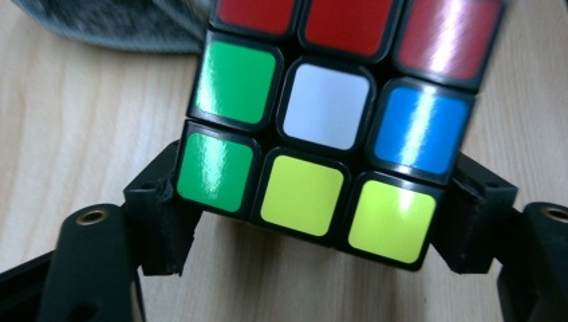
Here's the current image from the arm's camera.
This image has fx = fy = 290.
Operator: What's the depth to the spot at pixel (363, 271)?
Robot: About 10.5 centimetres.
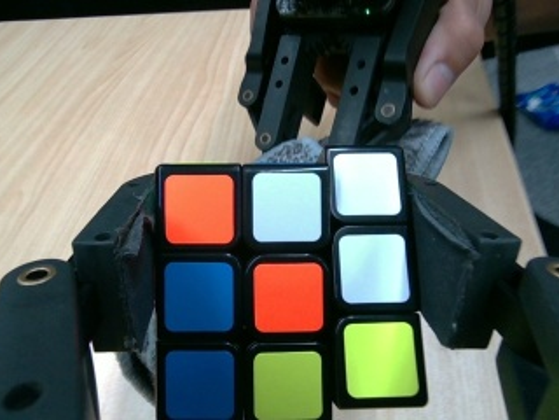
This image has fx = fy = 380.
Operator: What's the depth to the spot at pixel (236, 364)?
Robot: About 8.2 centimetres.
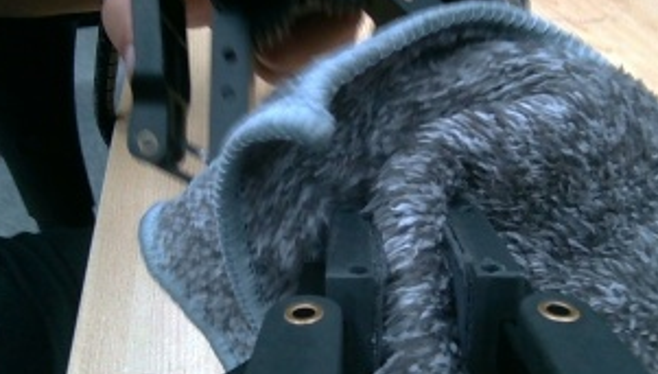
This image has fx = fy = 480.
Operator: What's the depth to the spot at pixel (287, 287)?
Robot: About 9.0 centimetres.
